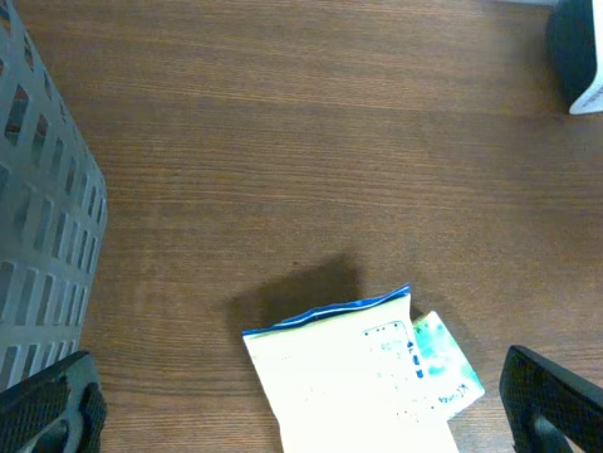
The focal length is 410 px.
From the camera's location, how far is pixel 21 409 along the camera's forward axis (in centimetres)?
7.1

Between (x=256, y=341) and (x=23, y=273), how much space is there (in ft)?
0.545

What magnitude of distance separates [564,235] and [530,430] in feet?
1.239

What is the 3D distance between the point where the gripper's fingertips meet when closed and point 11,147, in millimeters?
180

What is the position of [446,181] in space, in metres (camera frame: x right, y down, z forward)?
(0.142, -0.044, 0.399)

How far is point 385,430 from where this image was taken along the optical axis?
304 mm

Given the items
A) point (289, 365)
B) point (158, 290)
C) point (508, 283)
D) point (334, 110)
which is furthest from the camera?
point (334, 110)

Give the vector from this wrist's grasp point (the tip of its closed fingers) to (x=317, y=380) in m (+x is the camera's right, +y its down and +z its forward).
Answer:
(0.012, 0.084, 0.216)

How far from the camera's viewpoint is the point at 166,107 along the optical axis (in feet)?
1.292

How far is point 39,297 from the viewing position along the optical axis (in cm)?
23.6

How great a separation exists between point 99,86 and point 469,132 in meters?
0.370

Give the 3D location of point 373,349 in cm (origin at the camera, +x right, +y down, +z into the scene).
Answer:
(5.5, 9.4, 31.1)

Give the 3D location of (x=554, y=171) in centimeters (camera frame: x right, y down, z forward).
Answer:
(25.9, -5.6, 41.3)

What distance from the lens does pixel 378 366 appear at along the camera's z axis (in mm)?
310

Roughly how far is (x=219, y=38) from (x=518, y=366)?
42.1 cm

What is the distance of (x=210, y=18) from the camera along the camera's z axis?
425 mm

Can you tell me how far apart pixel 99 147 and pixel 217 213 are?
12.7cm

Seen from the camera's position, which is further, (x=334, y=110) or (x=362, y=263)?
(x=334, y=110)

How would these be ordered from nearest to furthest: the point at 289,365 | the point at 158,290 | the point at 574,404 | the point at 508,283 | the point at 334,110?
the point at 574,404 → the point at 289,365 → the point at 158,290 → the point at 508,283 → the point at 334,110

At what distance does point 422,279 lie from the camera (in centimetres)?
37.1

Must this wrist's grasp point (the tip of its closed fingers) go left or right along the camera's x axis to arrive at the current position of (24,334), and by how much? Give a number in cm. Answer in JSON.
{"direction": "left", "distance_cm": 15.0}

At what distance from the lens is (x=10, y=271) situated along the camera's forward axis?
200 millimetres

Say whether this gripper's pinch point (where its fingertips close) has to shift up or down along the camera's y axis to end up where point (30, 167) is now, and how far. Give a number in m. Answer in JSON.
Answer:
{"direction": "up", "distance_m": 0.064}

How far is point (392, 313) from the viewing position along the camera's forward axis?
315mm

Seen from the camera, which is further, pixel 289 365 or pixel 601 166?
pixel 601 166

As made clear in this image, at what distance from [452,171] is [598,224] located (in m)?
0.156

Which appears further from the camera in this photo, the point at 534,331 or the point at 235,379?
the point at 534,331
